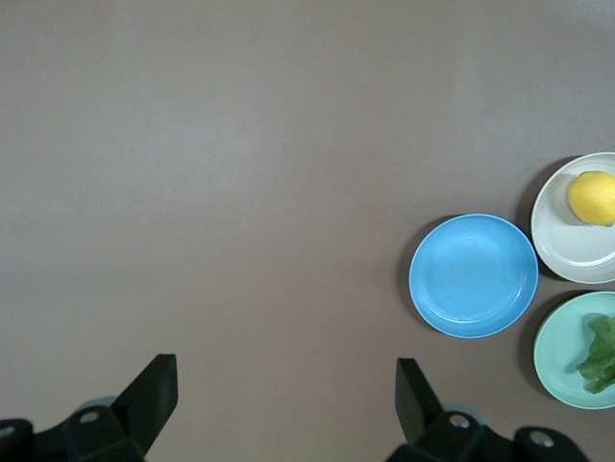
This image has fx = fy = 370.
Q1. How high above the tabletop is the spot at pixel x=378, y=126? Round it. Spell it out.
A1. Zero centimetres

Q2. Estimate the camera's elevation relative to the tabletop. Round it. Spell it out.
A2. Fifty-nine centimetres

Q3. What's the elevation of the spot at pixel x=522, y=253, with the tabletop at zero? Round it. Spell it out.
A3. Three centimetres

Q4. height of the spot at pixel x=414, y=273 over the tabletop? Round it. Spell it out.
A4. Three centimetres

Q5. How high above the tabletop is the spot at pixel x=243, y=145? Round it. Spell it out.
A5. Zero centimetres

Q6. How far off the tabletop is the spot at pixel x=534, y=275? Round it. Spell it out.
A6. Three centimetres

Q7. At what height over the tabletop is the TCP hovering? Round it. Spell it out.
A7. Forty-three centimetres

